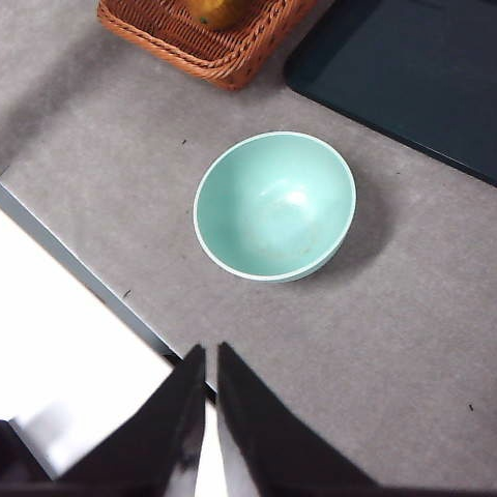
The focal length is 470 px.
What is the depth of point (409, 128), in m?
0.38
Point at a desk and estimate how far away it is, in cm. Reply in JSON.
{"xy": [408, 343], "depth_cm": 32.8}
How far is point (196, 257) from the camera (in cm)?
40.4
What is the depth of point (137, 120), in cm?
48.0
